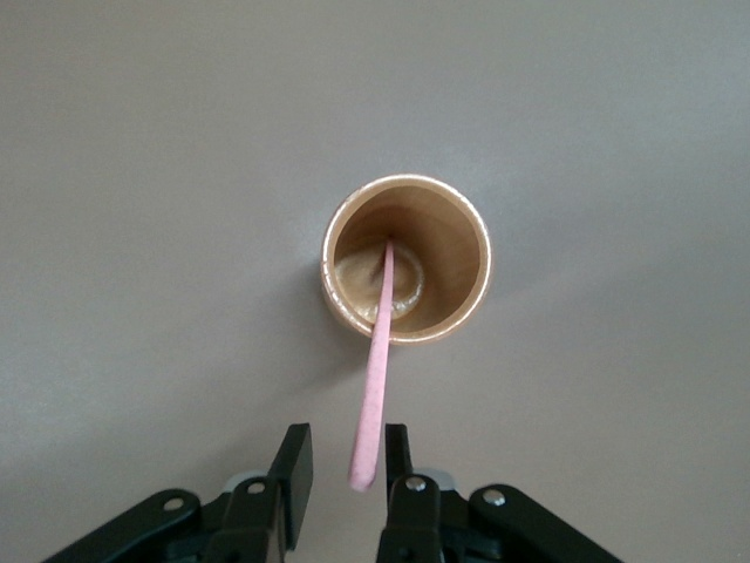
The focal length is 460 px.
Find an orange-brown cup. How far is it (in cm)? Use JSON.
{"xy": [436, 229], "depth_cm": 25.6}
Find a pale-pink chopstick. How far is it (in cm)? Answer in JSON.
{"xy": [363, 468], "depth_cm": 13.0}
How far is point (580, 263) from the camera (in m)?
0.340
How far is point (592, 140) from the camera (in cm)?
34.7
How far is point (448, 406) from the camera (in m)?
0.324
